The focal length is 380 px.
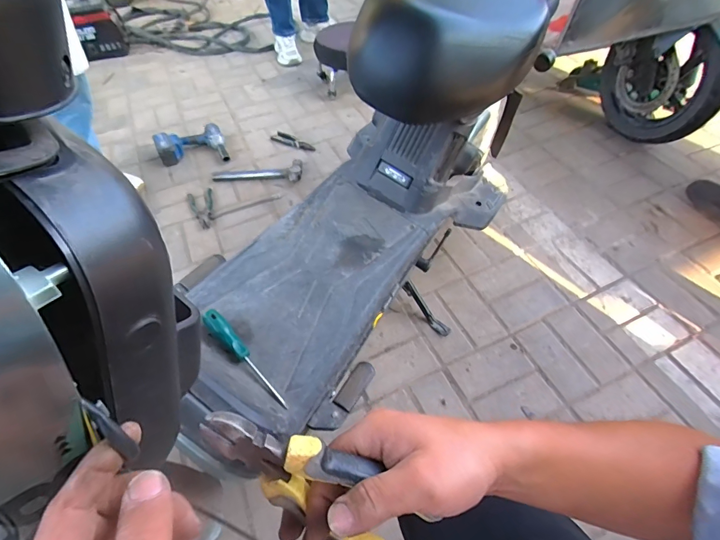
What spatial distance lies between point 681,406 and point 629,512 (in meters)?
0.756

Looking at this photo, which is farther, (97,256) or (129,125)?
(129,125)

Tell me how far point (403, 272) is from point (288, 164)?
30.88 inches

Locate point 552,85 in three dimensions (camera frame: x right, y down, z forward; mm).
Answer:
(780, -751, 1537)

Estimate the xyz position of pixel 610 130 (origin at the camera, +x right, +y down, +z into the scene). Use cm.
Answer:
(88.5, -49.5, 133.9)

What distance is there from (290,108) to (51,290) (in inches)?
62.63

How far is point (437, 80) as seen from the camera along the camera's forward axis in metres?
0.494

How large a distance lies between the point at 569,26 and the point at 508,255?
2.513 feet

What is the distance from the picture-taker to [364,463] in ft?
0.750

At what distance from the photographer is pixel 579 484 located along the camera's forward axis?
10.72 inches

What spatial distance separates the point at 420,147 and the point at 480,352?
511 millimetres

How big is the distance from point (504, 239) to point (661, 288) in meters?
0.402

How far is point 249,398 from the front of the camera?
0.507 meters

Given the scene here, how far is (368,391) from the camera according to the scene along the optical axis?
87.3 centimetres

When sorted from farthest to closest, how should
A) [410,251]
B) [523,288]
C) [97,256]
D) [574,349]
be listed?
[523,288]
[574,349]
[410,251]
[97,256]

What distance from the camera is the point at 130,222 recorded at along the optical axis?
16.9 cm

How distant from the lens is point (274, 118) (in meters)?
1.536

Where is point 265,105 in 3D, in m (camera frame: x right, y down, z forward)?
(-0.402, -0.702, 1.611)

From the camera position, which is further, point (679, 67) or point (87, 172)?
point (679, 67)

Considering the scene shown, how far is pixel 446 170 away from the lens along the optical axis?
0.750m

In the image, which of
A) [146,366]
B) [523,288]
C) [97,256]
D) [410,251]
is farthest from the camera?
[523,288]

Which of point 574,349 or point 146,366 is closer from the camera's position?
point 146,366

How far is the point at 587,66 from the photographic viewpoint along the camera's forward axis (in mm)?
1497
